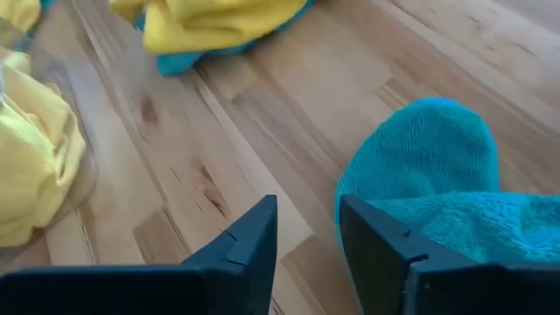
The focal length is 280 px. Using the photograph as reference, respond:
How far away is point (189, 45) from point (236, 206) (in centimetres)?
15.3

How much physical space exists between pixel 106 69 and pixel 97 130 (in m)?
0.084

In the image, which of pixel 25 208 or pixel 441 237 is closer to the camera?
pixel 441 237

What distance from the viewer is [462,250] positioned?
15.3cm

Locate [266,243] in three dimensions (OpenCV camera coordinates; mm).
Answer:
(-5, 23, 76)

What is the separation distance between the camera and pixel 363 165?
7.74 inches

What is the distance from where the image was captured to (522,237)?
0.466ft

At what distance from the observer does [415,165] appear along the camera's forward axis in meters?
0.194

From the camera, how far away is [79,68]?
36.0 centimetres

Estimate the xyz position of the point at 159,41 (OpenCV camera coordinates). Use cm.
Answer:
(-11.6, -10.8, 26.0)

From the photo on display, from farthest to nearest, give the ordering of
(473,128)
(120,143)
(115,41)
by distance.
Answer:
(115,41)
(120,143)
(473,128)

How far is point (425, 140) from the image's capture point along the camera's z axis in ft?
0.620

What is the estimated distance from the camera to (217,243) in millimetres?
67

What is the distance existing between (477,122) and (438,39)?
3.39 inches

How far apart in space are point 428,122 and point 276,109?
12.2 centimetres

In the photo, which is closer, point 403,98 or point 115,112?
point 403,98

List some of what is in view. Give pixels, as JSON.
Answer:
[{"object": "teal towel", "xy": [437, 188]}]

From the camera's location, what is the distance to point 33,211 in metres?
0.267
